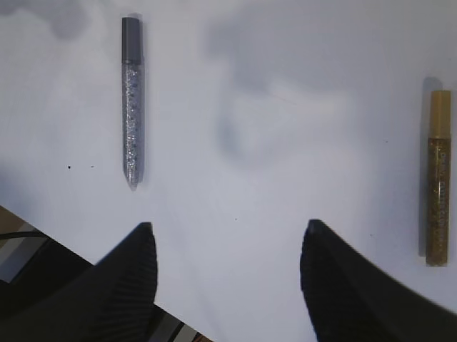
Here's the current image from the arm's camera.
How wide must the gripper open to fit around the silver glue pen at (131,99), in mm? 16 mm
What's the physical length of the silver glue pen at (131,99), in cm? 12.9 cm
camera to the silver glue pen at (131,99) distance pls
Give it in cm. 26.3 cm
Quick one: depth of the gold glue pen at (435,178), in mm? 245 mm
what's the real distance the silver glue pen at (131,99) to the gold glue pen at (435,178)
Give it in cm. 22.5 cm
